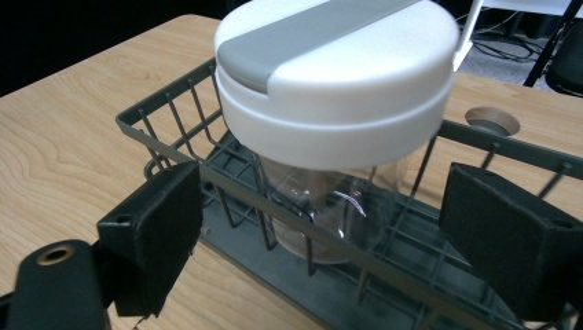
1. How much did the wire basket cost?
The price of the basket cannot be determined from the photo.
2. Looking at this photo, is the spot at (514, 257) farther from the camera than the spot at (116, 80)? Format: JSON
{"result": false}
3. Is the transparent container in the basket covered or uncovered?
The container is covered with a lid.
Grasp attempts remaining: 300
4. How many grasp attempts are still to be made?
There are 300 grasp attempts remaining.
5. does the camera sit more than 3.5 cm from the white-lidded jar located at (330, 117)
Format: JSON
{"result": true}
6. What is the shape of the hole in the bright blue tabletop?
The hole is round, but the tabletop has a light wood finish rather than a bright blue one.
